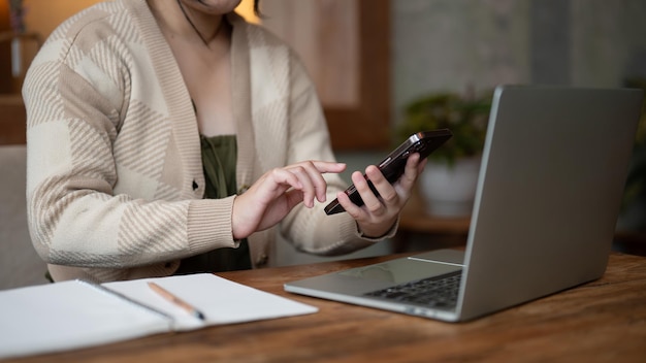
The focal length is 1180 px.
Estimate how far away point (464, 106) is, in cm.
264.9
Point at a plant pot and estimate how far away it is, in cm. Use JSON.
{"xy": [450, 187], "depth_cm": 266.7}
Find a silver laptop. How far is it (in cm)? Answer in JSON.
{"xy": [517, 212], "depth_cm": 114.1}
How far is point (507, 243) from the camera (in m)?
1.142
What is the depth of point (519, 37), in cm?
323.1
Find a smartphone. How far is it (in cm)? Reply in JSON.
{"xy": [396, 163], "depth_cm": 141.0}
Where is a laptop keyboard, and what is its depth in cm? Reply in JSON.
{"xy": [425, 291], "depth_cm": 123.9}
